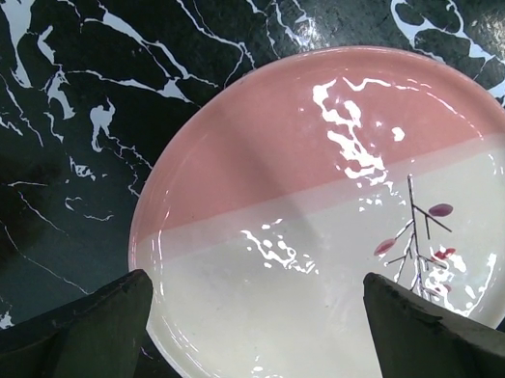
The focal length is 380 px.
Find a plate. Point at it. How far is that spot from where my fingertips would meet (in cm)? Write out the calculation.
Where the fingertips would meet: pixel (259, 281), depth ≈ 14.9 cm
Plate: pixel (340, 239), depth ≈ 19.3 cm
Ahead = object depth - fingertip depth = 19.3 - 14.9 = 4.4 cm
Right of the fingertips ≈ 4.1 cm
Down from the fingertips ≈ -1.6 cm
Straight-line distance = √(ahead² + right² + down²) = √(4.4² + 4.1² + (-1.6)²) = 6.2 cm
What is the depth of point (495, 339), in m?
0.084
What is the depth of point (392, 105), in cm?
17.0
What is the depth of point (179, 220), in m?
0.179
